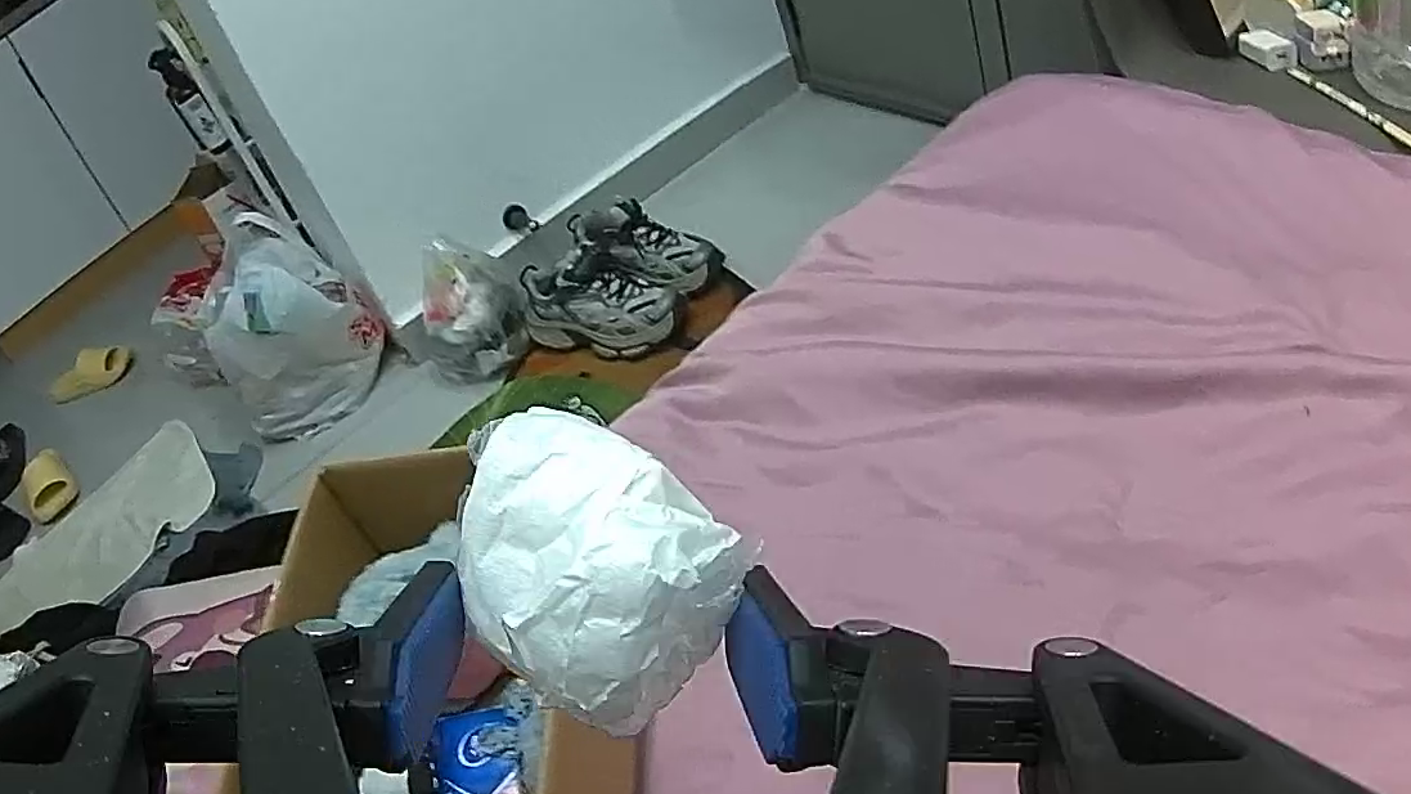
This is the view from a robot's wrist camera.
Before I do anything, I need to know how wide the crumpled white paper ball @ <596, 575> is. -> 1.6 in
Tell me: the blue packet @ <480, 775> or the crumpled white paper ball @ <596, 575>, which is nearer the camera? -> the crumpled white paper ball
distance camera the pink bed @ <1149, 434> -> 16.5 in
